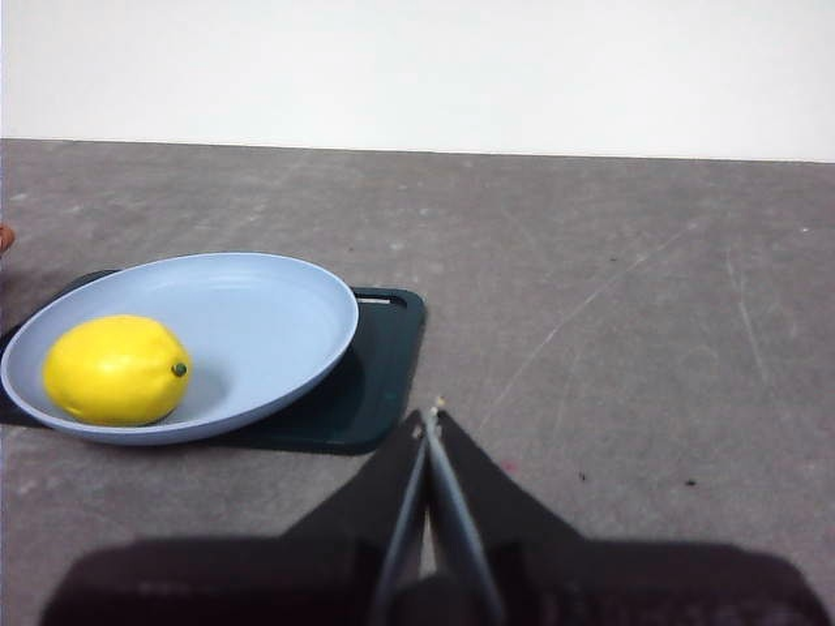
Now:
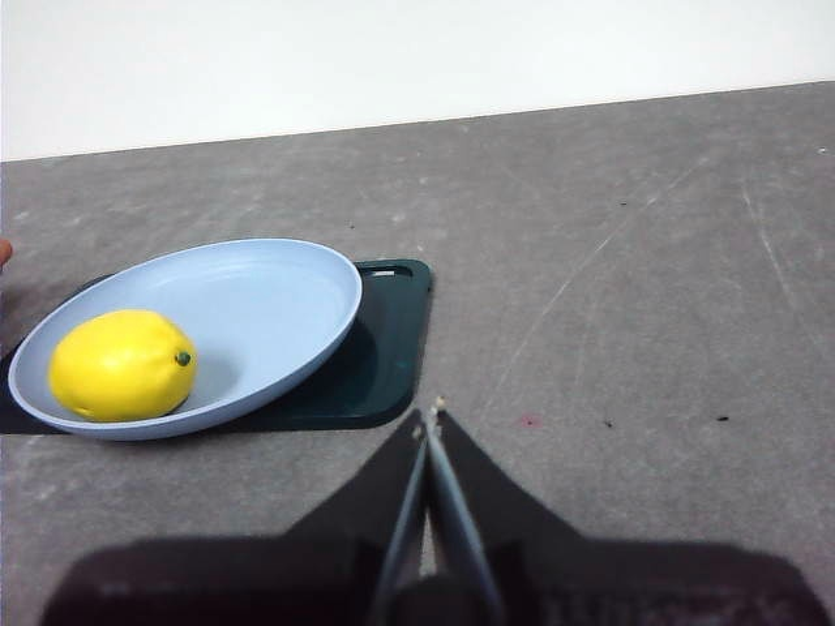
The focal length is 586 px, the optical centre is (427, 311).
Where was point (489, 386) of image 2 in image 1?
[472, 427]
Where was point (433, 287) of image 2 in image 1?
[425, 321]
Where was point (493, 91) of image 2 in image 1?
[499, 132]
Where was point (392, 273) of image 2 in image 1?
[386, 302]
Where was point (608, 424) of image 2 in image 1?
[582, 477]
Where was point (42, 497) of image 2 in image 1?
[21, 491]
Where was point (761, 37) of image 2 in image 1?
[758, 112]
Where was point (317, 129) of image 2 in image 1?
[324, 146]
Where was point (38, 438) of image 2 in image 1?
[21, 431]
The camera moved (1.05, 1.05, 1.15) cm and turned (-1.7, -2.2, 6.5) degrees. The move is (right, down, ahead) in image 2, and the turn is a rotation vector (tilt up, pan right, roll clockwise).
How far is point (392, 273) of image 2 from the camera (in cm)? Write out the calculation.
Same point in image 1: (386, 302)
Lens distortion: small
Without the rotation = (386, 302) rotated by (1.7, 2.2, -6.5) degrees = (407, 288)
Disparity in x = 407 - 392 = 15 px
Pixels from centre = 407 - 427 = -20 px
Depth = (focal length * move right - pixels from centre * move ahead) / disparity = (586 * 1.05 - (-20) * 1.15) / 15 = (615.3 - (-23)) / 15 = 638.3 / 15 = 42.6 cm
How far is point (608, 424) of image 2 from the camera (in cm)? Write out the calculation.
Same point in image 1: (582, 477)
Lens distortion: small
Without the rotation = (582, 477) rotated by (1.7, 2.2, -6.5) degrees = (622, 440)
Disparity in y = 440 - 424 = 16 px
Pixels from centre = 440 - 311 = 129 px
Depth = (focal length * move down - pixels from centre * move ahead) / disparity = (586 * 1.05 - 129 * 1.15) / 16 = (615.3 - 148.35) / 16 = 466.95 / 16 = 29.2 cm
